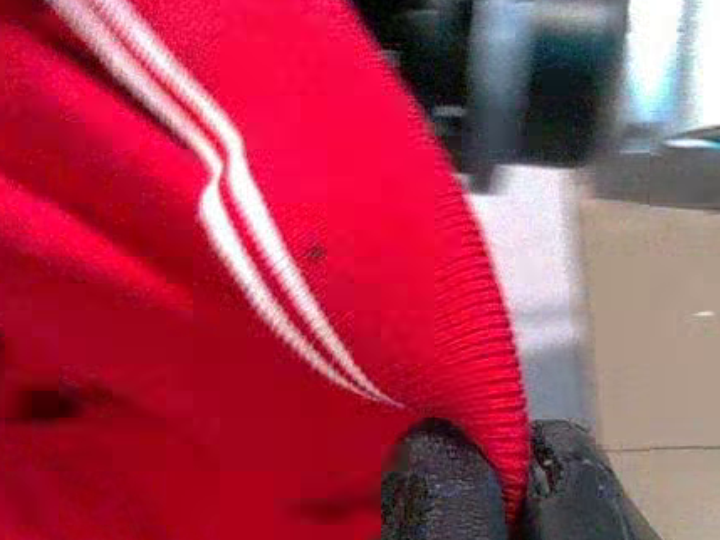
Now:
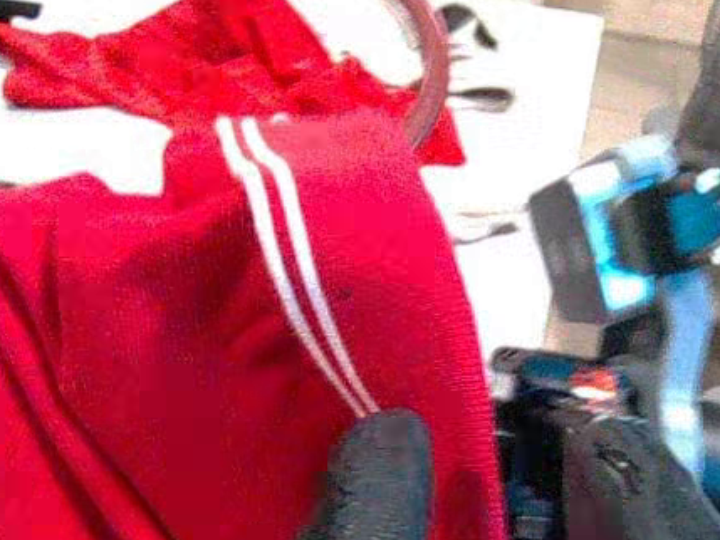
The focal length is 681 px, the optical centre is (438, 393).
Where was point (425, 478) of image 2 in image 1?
on the gripper
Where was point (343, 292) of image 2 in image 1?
moved
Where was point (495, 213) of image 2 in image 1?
out of view
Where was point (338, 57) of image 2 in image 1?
out of view
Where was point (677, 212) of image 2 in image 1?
out of view
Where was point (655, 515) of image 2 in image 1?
on the gripper
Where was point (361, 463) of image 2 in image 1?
on the gripper
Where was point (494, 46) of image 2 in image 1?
out of view
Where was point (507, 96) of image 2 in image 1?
out of view
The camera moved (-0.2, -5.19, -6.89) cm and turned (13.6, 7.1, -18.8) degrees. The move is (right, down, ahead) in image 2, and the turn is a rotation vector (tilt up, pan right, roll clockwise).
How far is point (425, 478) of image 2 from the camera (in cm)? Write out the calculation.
Same point in image 1: it moves with the camera, so can't triangulate
Estimated depth ≈ 8.1 cm
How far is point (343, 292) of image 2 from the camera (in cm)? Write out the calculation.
Same point in image 1: it moved, so can't triangulate
Estimated depth ≈ 11.1 cm
